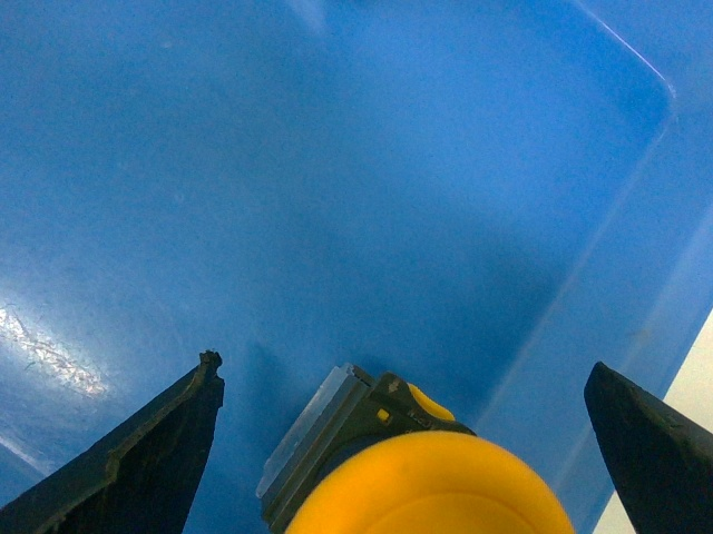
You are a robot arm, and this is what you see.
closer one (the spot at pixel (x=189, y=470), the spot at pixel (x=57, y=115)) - The spot at pixel (x=189, y=470).
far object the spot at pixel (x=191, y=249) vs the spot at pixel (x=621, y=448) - The spot at pixel (x=191, y=249).
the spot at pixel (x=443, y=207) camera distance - 13.7 centimetres.
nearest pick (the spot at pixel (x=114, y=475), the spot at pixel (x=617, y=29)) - The spot at pixel (x=114, y=475).
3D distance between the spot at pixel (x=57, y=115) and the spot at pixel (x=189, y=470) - 10.1 centimetres.
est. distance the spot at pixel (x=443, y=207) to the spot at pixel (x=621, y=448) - 7.9 centimetres.
